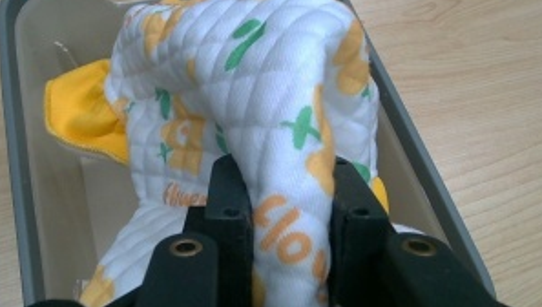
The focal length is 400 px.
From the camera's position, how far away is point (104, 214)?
0.835 feet

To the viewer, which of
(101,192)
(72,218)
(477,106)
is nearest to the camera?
(72,218)

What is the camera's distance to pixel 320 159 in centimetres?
8.3

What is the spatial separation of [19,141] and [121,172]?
3.62 inches

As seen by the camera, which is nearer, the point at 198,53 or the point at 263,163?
the point at 263,163

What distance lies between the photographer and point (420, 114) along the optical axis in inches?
12.67

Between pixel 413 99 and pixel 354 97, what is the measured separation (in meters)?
0.229

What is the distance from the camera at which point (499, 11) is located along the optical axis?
1.237ft

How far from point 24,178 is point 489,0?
0.405 meters

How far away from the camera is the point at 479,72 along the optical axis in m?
0.346

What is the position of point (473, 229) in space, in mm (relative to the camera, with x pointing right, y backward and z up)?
(141, -288, -53)

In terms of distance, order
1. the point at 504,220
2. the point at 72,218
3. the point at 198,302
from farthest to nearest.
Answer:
the point at 504,220 → the point at 72,218 → the point at 198,302

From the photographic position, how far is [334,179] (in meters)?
0.092

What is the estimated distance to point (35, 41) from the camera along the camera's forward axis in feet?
0.769

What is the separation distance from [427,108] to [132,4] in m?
0.236

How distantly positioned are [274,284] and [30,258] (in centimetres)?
12.8

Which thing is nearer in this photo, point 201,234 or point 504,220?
point 201,234

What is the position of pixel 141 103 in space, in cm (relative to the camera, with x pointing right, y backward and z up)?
(-5.7, -17.1, 2.2)

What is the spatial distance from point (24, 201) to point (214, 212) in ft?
0.429

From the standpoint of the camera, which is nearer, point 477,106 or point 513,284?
point 513,284

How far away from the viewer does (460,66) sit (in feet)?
1.135

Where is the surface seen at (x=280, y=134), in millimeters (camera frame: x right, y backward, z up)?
(2, -82, 4)

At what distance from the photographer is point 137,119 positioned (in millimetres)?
170
